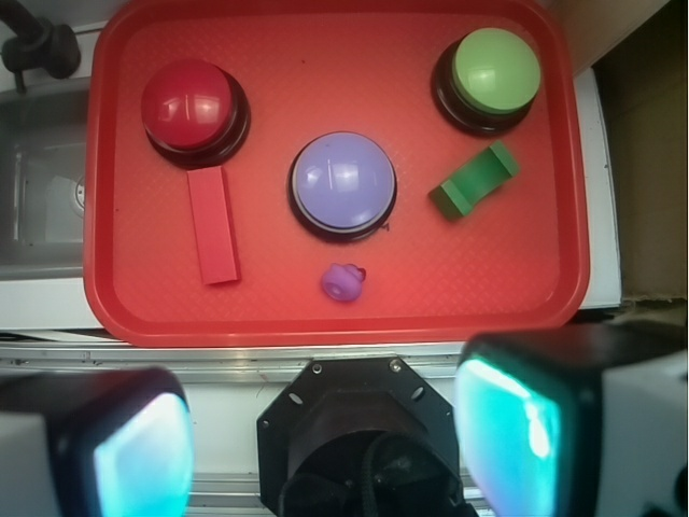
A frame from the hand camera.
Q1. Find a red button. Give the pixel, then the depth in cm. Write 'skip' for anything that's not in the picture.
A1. (191, 105), 27.5 cm

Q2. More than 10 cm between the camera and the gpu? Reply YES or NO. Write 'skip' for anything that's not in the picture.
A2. skip

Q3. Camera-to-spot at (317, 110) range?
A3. 31.7 cm

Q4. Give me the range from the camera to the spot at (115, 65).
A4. 31.3 cm

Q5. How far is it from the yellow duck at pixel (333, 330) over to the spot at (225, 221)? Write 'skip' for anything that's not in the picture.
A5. skip

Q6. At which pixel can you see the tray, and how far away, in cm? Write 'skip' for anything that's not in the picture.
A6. (495, 292), 31.1 cm

